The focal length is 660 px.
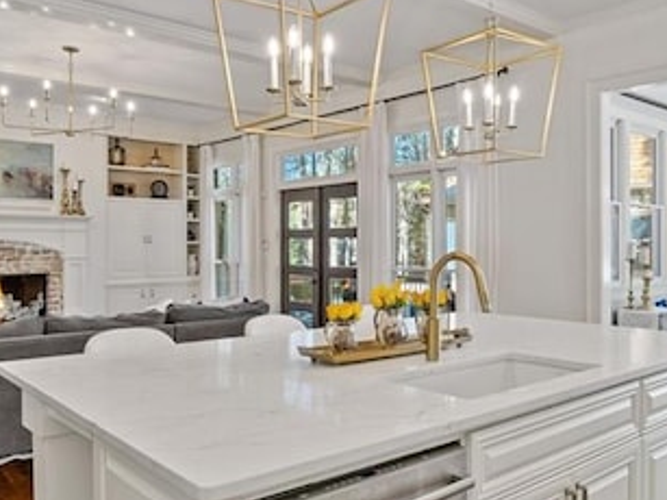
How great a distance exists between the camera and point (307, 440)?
56.5 inches

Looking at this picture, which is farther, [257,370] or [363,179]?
[363,179]

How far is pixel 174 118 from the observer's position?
8.71m

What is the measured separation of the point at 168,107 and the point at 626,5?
5345 mm

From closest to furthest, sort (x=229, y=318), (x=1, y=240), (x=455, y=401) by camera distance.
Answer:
(x=455, y=401)
(x=229, y=318)
(x=1, y=240)

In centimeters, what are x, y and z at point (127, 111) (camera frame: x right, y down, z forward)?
(-253, -171, 828)

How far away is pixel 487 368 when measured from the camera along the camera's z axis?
2.49 metres

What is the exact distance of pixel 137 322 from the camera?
15.1ft

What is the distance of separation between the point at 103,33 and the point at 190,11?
0.97 metres

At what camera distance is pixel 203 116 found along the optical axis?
8579 millimetres

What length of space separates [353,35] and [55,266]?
4.62m

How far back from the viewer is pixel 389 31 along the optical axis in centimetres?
511

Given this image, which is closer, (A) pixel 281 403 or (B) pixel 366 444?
(B) pixel 366 444

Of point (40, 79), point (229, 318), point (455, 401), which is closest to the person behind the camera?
point (455, 401)

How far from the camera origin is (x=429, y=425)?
1.55 meters

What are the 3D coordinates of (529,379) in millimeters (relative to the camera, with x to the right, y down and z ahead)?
(740, 485, 2490)

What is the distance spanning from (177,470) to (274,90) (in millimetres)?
1181

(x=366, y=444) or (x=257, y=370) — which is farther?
(x=257, y=370)

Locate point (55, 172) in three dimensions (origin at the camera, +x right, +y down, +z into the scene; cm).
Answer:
(-323, -91, 789)

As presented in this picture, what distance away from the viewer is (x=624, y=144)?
5.56 meters

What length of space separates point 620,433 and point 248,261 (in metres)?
6.32

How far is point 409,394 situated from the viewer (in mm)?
1859

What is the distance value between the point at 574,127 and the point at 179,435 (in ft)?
13.9
